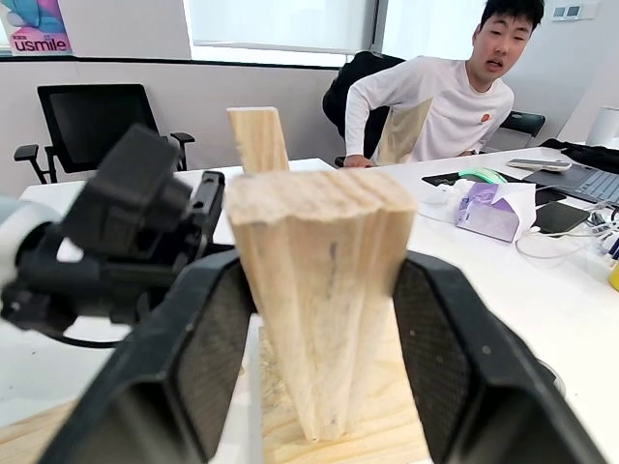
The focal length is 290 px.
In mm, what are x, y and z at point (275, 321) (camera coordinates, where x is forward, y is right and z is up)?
(93, -12, -24)

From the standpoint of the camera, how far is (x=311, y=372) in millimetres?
122

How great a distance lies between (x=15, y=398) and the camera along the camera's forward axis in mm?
249

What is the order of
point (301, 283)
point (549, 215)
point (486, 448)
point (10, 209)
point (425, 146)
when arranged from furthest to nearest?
point (425, 146), point (549, 215), point (10, 209), point (301, 283), point (486, 448)

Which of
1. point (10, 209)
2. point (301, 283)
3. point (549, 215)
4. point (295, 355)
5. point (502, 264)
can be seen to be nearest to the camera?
point (301, 283)

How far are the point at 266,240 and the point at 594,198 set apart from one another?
94.4cm

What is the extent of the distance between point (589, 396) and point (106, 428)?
0.393 metres

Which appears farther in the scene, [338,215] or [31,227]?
[31,227]

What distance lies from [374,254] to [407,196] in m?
0.018

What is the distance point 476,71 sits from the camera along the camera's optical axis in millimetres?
906

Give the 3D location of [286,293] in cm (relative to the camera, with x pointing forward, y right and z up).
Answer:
(8.6, -0.8, -1.4)

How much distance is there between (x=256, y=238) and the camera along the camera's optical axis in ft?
0.236

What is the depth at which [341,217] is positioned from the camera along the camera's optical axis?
73 mm

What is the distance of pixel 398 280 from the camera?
3.53 inches

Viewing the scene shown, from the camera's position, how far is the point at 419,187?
0.745 m

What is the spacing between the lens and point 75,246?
0.406 feet

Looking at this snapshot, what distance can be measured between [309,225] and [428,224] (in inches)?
21.54

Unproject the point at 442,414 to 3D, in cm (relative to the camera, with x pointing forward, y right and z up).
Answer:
(6.4, 2.8, -3.7)

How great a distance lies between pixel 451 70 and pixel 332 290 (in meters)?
1.112

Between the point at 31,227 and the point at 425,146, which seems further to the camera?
the point at 425,146

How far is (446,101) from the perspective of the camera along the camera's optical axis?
954 millimetres

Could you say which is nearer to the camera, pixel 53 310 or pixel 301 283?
pixel 301 283

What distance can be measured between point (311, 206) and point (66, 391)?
12.43 inches
